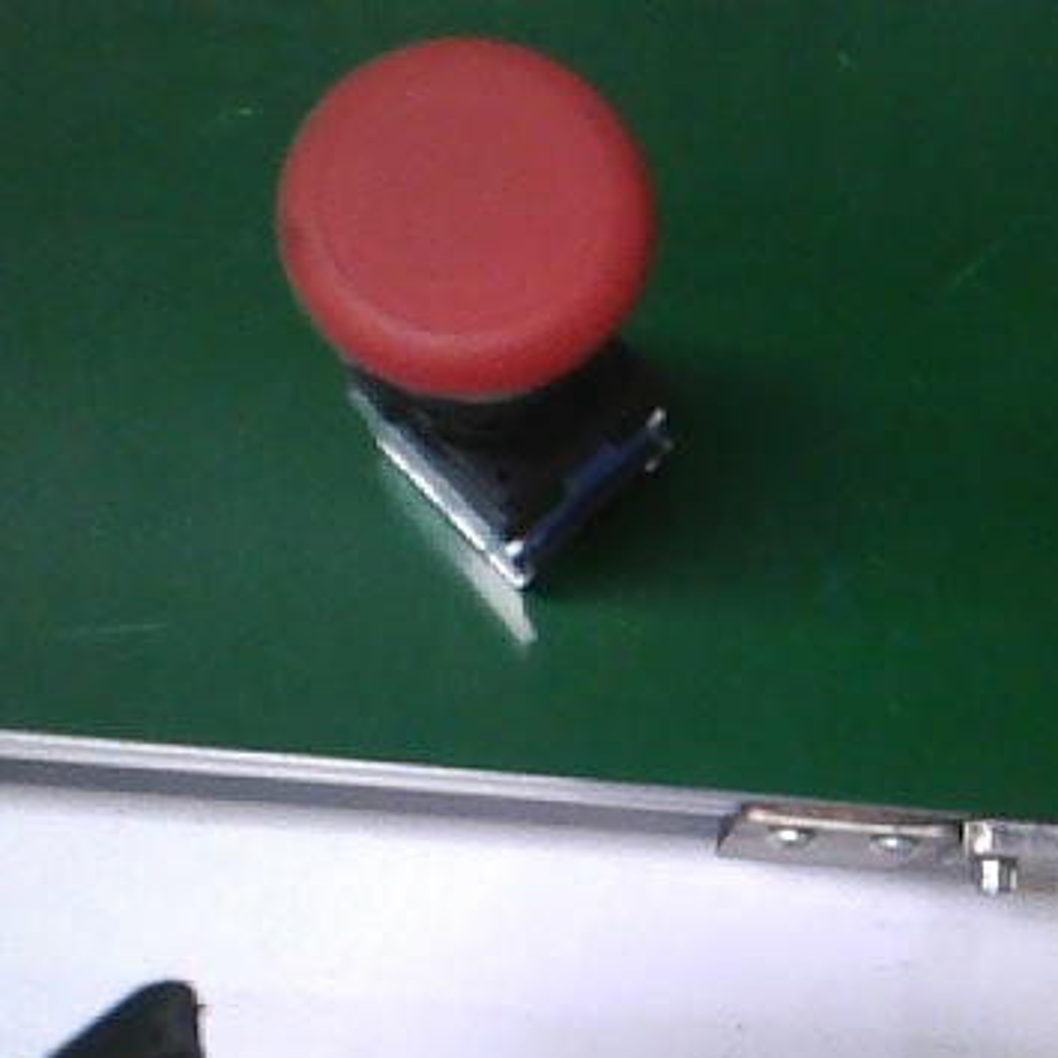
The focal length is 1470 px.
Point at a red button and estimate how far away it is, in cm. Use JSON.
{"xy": [464, 186], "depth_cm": 14.9}
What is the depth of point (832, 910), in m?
0.279
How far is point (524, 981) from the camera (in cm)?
27.4
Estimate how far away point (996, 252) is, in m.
0.232
